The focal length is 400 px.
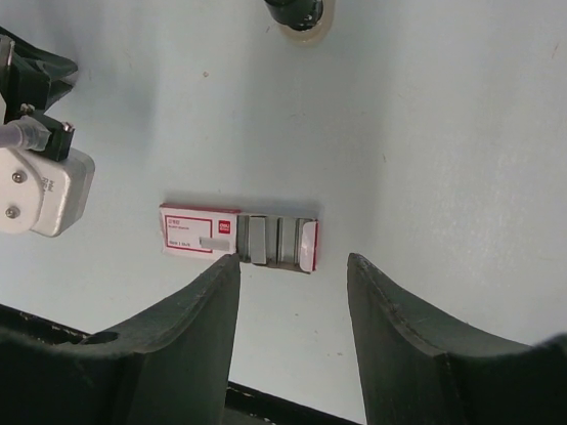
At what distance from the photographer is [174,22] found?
29.6 cm

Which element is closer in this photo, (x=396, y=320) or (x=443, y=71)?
(x=396, y=320)

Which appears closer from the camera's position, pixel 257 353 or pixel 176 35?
pixel 176 35

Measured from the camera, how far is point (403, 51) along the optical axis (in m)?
0.25

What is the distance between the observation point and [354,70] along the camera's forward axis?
0.864 feet

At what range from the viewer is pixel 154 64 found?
1.008 ft

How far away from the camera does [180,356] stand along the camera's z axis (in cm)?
7.4

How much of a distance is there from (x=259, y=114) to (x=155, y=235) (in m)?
0.14

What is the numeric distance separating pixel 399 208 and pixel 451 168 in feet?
0.14

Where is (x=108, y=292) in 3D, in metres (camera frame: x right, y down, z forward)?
(-0.157, 0.072, 0.363)

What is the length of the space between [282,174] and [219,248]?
0.07 m

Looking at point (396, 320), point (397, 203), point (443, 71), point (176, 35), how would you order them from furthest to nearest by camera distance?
1. point (176, 35)
2. point (397, 203)
3. point (443, 71)
4. point (396, 320)

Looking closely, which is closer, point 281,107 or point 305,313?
point 281,107

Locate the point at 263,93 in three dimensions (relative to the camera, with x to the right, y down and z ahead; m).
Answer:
(-0.014, -0.084, 0.285)

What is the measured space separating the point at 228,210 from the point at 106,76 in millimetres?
147

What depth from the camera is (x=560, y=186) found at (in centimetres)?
23.9

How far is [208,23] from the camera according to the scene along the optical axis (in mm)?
288

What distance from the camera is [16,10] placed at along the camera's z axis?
33.5 cm

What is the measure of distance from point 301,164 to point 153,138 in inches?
4.85

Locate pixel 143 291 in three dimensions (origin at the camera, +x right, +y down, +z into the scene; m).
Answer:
(-0.122, 0.069, 0.351)

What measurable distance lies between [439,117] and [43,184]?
0.23m

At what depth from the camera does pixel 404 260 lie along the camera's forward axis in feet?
0.91

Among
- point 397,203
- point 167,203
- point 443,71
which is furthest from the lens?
point 167,203
